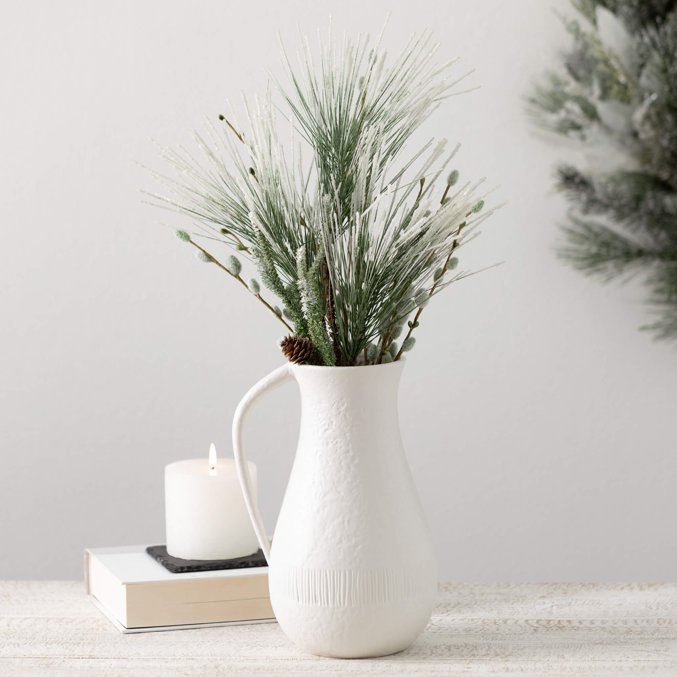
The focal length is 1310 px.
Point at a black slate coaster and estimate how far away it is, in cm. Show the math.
Pixel: (203, 563)
Opposite edges: (145, 551), (267, 563)
Size in the image = √((267 - 145)² + (563 - 551)²) = 123 px
Real size ≈ 12.4 cm
Depth = focal length × real size / size in the image = 1310 × 12.4 / 123 = 132.1 cm
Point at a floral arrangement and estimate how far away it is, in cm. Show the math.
Pixel: (334, 200)
Opposite edges: (331, 35), (337, 363)
Size in the image = √((337 - 331)² + (363 - 35)²) = 328 px
Real size ≈ 30.2 cm
Depth = focal length × real size / size in the image = 1310 × 30.2 / 328 = 120.6 cm
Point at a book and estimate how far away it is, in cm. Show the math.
Pixel: (172, 593)
Opposite edges: (84, 581), (270, 605)
Size in the image = √((270 - 84)² + (605 - 581)²) = 188 px
Real size ≈ 18.5 cm
Depth = focal length × real size / size in the image = 1310 × 18.5 / 188 = 128.9 cm
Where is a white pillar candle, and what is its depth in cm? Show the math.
Pixel: (208, 509)
Opposite edges: (193, 459), (221, 558)
Size in the image = √((221 - 193)² + (558 - 459)²) = 103 px
Real size ≈ 10.5 cm
Depth = focal length × real size / size in the image = 1310 × 10.5 / 103 = 133.5 cm
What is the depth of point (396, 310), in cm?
120.4
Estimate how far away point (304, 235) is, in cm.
123.1
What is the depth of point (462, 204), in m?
1.184
